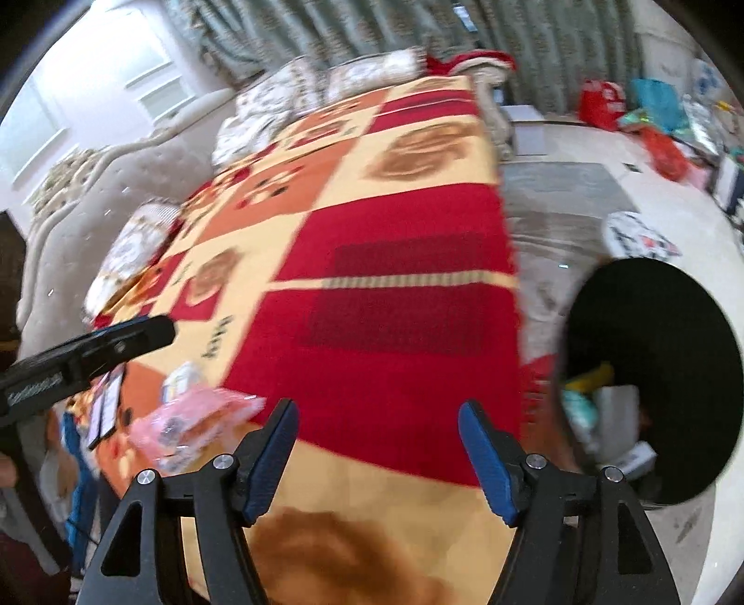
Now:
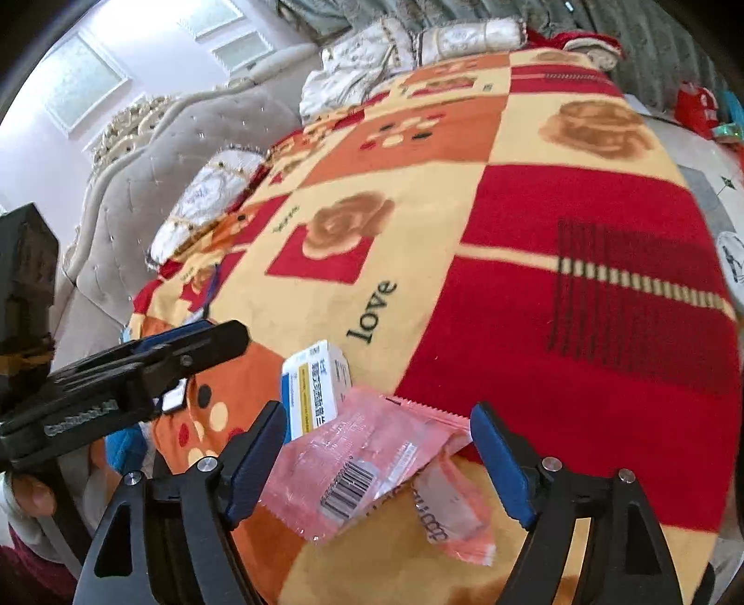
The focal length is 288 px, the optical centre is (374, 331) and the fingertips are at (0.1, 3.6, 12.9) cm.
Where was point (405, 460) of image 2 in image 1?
[209, 431]
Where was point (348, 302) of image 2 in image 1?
[205, 334]
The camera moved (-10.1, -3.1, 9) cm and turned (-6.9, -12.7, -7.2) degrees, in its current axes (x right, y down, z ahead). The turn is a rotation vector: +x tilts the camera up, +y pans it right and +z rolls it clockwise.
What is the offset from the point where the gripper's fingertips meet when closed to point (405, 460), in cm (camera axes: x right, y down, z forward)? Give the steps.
Match in image 1: (209, 431)
Lens distortion: too large to triangulate
Depth ≈ 11.2 cm
Right of the camera ≈ 1.3 cm
Down from the camera ≈ 5.4 cm
Offset = (right, down, depth) - fingertips = (1.3, 5.4, 11.2) - (0.1, 3.6, 12.9) = (1.2, 1.8, -1.7) cm
Would closing now pinch that exact spot? maybe
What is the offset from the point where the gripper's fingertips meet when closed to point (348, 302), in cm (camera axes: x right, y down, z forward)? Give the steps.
Match in image 1: (205, 334)
Lens distortion: too large to triangulate
Depth ≈ 23.6 cm
Right of the camera = (x - centre x) * depth / focal length = (348 - 374) * 23.6 / 288 = -2.1 cm
Down from the camera = (y - centre y) * depth / focal length = (302 - 331) * 23.6 / 288 = -2.4 cm
Offset = (right, down, depth) - fingertips = (-2.1, -2.4, 23.6) - (0.1, 3.6, 12.9) = (-2.2, -6.0, 10.7) cm
Would closing now pinch that exact spot? no
